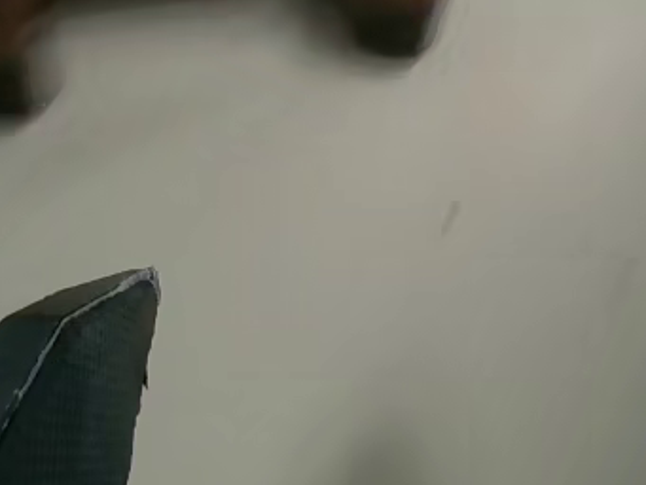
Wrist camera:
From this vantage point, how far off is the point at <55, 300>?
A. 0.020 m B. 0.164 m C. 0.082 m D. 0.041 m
C
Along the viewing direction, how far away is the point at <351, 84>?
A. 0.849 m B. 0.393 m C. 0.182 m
C
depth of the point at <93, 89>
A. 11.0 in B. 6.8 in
B
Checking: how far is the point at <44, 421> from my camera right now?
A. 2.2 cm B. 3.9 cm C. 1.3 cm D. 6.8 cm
D
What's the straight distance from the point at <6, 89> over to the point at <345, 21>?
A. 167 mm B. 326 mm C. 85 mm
C
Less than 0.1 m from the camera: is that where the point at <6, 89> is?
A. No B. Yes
A
